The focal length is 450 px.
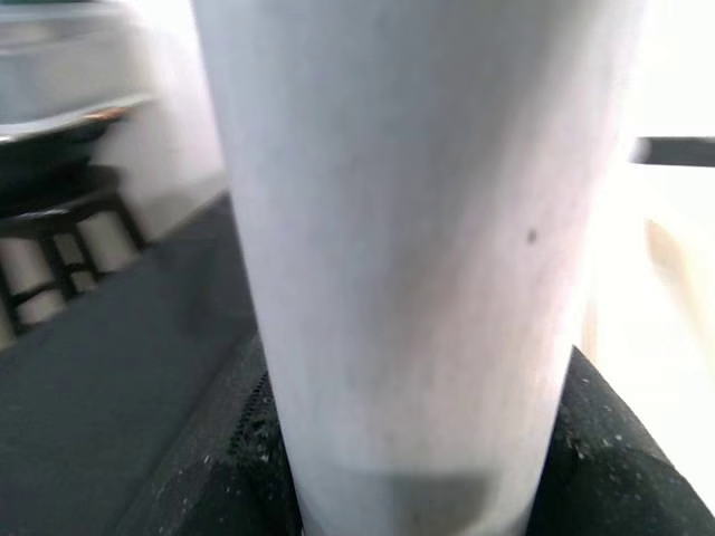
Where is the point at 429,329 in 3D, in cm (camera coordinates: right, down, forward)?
(0.8, 0.8, 5.3)

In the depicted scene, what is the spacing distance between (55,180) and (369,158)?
3.022ft

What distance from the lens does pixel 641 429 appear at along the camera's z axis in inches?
2.37

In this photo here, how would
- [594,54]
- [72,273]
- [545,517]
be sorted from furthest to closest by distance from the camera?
[72,273], [545,517], [594,54]

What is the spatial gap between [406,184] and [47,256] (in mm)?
942

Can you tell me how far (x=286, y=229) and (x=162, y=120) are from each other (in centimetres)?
98.6

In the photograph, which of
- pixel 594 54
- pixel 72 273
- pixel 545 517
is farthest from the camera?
pixel 72 273

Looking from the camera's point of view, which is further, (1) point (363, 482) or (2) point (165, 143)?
(2) point (165, 143)

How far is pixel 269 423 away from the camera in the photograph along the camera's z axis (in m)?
0.06

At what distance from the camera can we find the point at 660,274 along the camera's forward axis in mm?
312

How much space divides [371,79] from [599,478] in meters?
0.06

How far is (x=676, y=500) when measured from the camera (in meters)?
0.05

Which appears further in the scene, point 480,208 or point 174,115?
point 174,115

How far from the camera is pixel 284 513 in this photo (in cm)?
6.3

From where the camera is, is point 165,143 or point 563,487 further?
point 165,143

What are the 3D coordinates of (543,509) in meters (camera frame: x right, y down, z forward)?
(0.026, 0.035, 0.064)

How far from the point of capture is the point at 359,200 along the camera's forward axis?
0.05m

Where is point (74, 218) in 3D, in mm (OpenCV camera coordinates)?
(-515, -83, 821)

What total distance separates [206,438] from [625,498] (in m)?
0.05

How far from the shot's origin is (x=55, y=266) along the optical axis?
0.82m

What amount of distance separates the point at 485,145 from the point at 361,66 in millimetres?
14

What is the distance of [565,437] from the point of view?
6.0 centimetres

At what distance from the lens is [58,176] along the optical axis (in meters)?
0.79
